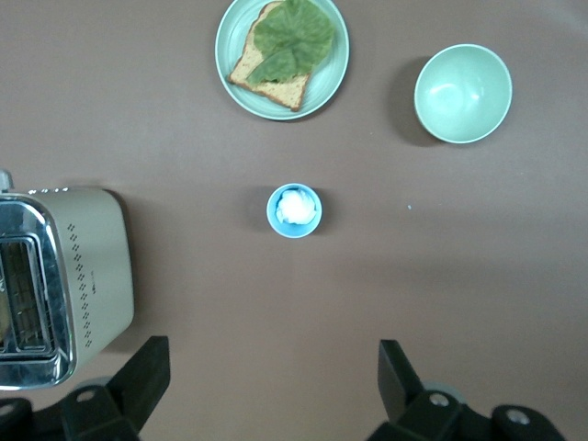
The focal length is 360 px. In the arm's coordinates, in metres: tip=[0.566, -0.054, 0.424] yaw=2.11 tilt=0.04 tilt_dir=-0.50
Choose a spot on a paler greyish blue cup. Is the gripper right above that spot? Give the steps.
Paler greyish blue cup: at (294, 209)
Where the gripper would land: (301, 233)
Gap right in the image: about -0.009 m
Gap up in the image: about 0.041 m
Image right, in the arm's axes = (cos(yaw), sin(yaw)) = (cos(2.11), sin(2.11)) = (-0.513, 0.858)
Image up, in the arm's axes = (-sin(yaw), cos(yaw)) = (-0.858, -0.513)
Move = gap right * image right + gap up * image up = -0.009 * (-0.513, 0.858) + 0.041 * (-0.858, -0.513) = (-0.031, -0.029) m
Goal = tip + move = (0.566, -0.054) + (-0.031, -0.029) = (0.535, -0.083) m
Distance to move = sqrt((-0.031)^2 + (-0.029)^2) = 0.042 m
Lined up (within 0.02 m)? 0.042 >= 0.02, so no
